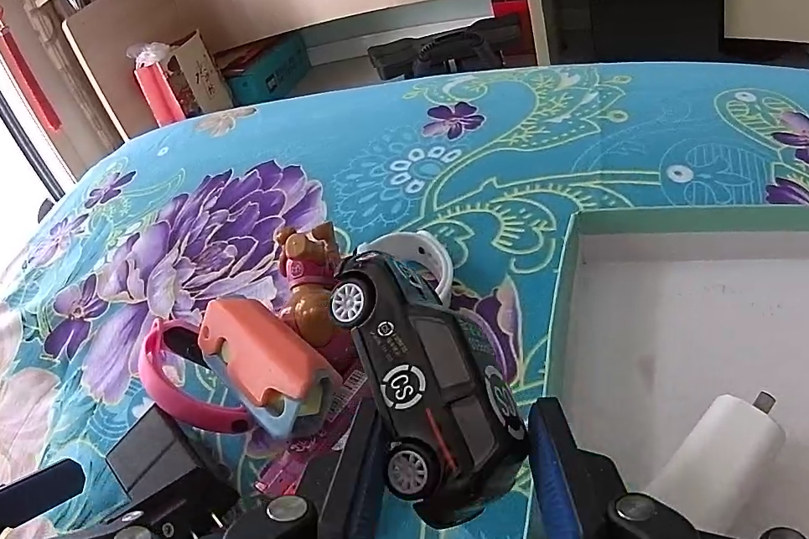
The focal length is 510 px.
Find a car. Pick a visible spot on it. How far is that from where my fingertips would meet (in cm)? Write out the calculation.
Where the fingertips would meet: pixel (458, 422), depth ≈ 12.9 cm
Car: pixel (444, 398), depth ≈ 11.1 cm
Forward = object depth - fingertip depth = 11.1 - 12.9 = -1.8 cm
Right of the fingertips ≈ -0.3 cm
Down from the fingertips ≈ -1.1 cm
Total distance = sqrt(forward^2 + right^2 + down^2) = sqrt((-1.8)^2 + (-0.3)^2 + (-1.1)^2) = 2.1 cm
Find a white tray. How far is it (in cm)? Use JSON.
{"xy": [696, 314], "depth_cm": 20.2}
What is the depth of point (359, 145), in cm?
35.1
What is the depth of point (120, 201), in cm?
41.0
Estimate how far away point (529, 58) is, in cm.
125.5
